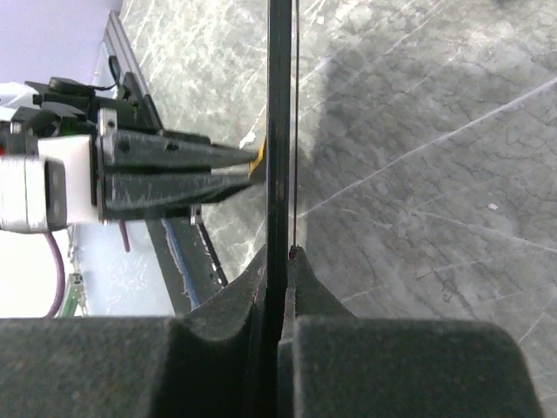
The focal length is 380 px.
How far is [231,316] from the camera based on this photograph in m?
0.079

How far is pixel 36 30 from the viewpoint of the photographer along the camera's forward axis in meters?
0.722

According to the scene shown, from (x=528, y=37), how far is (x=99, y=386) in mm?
235

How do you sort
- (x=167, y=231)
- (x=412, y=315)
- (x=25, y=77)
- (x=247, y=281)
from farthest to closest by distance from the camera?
(x=25, y=77) → (x=167, y=231) → (x=412, y=315) → (x=247, y=281)

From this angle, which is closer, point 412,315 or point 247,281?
point 247,281

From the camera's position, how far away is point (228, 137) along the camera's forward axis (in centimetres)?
41.0

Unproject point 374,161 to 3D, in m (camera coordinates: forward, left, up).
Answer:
(0.261, -0.067, 0.033)

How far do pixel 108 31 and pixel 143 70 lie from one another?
8.63 inches

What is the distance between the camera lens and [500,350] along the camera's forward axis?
0.031m

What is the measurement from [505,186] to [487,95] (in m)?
0.052

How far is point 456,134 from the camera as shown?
0.215m

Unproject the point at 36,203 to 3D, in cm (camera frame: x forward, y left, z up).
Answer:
(21.9, 13.7, 0.3)

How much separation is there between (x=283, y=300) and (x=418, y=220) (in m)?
0.166

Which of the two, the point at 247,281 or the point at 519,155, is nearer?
the point at 247,281

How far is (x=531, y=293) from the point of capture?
0.184 m

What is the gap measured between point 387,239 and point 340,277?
0.052 m

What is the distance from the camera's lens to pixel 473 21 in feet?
0.684

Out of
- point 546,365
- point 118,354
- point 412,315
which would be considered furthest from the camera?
point 412,315

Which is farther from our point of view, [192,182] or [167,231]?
[167,231]

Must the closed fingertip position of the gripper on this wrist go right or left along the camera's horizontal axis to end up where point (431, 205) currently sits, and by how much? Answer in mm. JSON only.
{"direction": "right", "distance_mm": 92}

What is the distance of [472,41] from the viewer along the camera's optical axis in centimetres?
20.9

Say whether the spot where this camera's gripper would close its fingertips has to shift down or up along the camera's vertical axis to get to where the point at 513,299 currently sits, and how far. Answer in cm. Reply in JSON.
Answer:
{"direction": "down", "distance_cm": 2.9}

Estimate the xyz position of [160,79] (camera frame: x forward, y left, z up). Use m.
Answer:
(0.556, 0.171, 0.188)

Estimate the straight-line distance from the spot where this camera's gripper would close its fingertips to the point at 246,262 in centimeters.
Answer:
23.5

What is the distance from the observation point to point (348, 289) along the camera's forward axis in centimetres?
27.7

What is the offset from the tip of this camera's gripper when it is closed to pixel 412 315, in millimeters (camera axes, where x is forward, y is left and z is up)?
(86, -84, -50)

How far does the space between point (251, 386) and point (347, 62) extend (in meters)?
0.264
